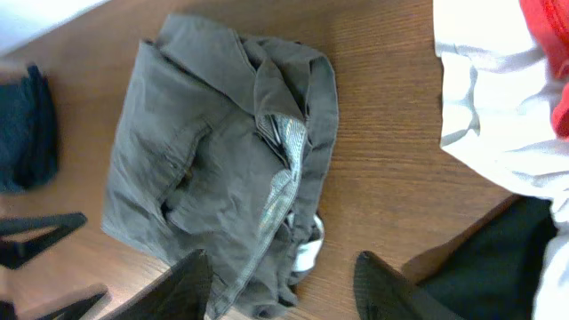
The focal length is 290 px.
From the wrist cam's point of view, where is the black cloth @ (484, 281) relative to the gripper's aim, horizontally and vertically? A rough figure will do. right by 14 cm / down by 8 cm
Is the grey cloth @ (226, 138) found on the right side of the jaws from the camera's view? no
By how much should the gripper move forward to bring its tips level with the black cloth @ (484, 281)? A rough figure will do. 7 cm
Guess how far the grey cloth @ (226, 138) is from the lens. A rough figure will do. 27 cm
